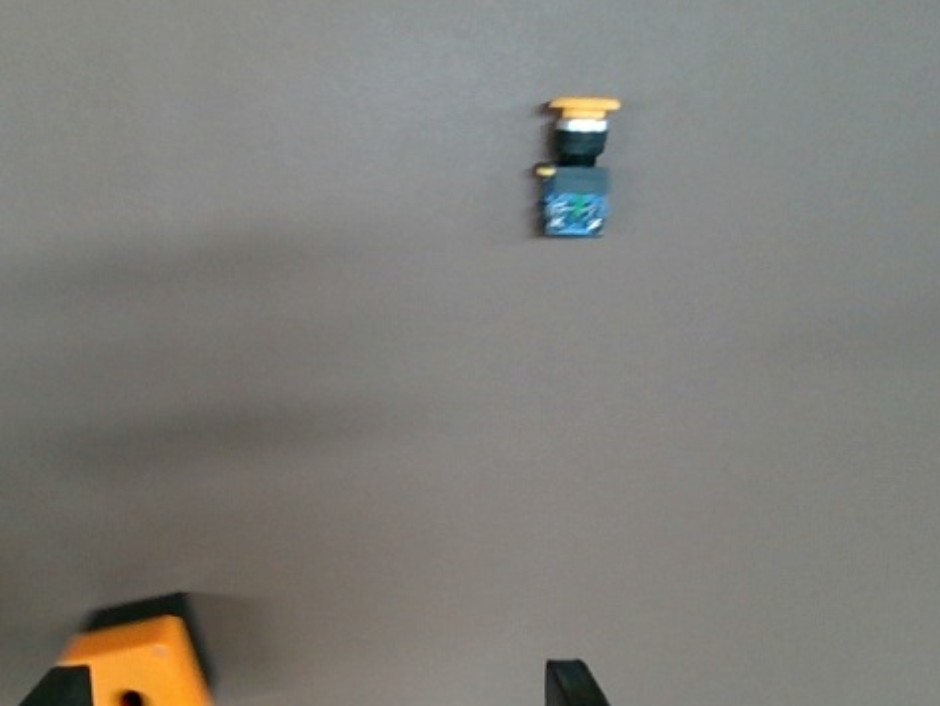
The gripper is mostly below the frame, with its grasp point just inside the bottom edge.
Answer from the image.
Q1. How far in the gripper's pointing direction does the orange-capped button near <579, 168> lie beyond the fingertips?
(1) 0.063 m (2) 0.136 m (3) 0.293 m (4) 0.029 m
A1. 3

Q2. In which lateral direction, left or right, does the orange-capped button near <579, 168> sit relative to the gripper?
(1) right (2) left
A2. 1

